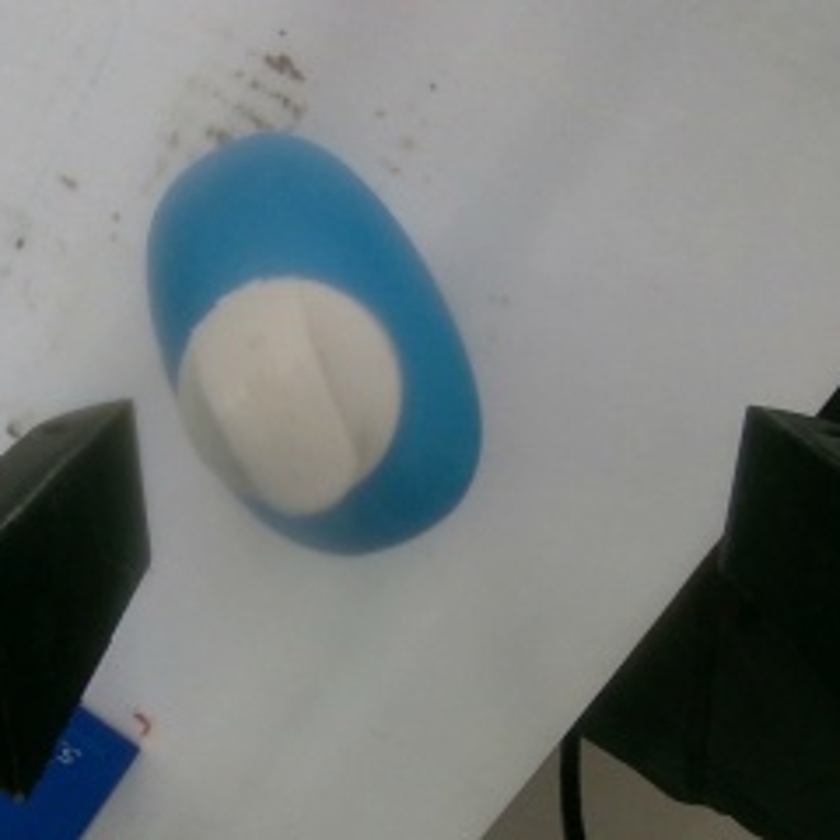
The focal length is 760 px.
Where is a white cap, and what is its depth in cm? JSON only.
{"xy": [292, 400], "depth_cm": 10.0}
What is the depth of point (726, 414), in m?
0.28
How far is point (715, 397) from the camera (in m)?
0.28
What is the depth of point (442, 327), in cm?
13.2
